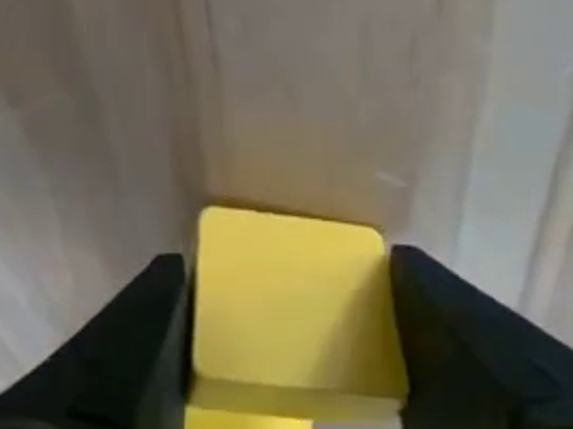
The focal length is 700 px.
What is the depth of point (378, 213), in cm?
11.2
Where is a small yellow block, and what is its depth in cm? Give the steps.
Pixel: (295, 331)
Edges: (297, 416), (306, 219)
Size in pixels = √((306 - 297)² + (416 - 219)²) = 197 px
Real size ≈ 2.9 cm
Distance from the camera = focal length · real size / size in pixels = 700 · 2.9 / 197 = 10.3 cm
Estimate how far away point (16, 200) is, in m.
0.12
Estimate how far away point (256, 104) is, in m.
0.10
